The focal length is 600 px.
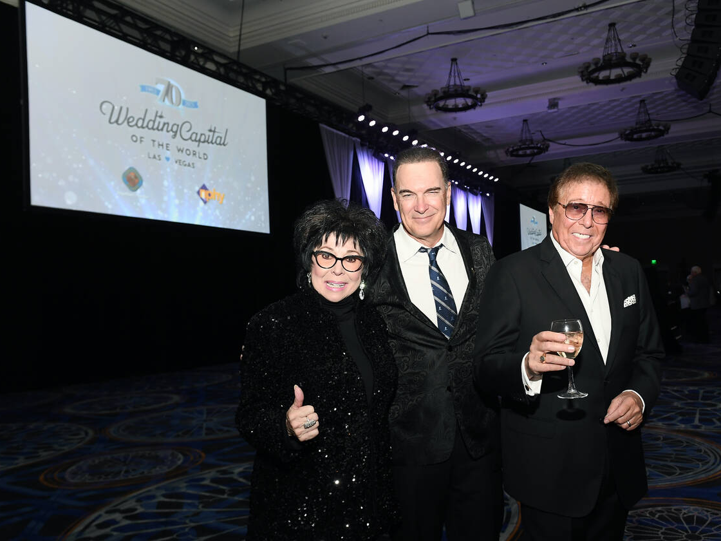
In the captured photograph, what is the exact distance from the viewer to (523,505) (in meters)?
1.67

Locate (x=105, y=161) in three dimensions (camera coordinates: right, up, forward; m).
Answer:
(-2.36, 1.01, 5.54)

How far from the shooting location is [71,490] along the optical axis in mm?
3355

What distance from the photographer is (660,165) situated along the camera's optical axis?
576 inches

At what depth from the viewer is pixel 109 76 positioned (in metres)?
5.63

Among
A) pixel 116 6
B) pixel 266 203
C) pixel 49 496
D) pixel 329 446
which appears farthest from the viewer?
pixel 266 203

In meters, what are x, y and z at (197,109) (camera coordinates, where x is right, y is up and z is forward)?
(-1.76, 1.74, 6.47)

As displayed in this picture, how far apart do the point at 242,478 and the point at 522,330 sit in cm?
244

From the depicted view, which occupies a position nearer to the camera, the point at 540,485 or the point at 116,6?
the point at 540,485

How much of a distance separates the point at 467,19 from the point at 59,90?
497cm

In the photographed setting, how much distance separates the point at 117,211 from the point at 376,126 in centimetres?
548

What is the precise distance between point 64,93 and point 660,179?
18.6 m

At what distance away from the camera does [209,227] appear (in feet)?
21.3

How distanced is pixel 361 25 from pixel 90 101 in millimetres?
3593

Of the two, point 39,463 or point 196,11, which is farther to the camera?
point 196,11

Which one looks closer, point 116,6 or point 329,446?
point 329,446

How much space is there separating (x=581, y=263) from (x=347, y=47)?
7261 mm

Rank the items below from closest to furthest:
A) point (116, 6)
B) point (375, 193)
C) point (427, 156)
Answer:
point (427, 156) < point (116, 6) < point (375, 193)

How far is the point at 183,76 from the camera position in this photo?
6359mm

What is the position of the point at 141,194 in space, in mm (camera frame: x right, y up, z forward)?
(-2150, 748, 5855)

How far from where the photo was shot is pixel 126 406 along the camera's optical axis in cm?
565

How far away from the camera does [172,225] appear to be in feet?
20.2

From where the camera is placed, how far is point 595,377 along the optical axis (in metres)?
1.60
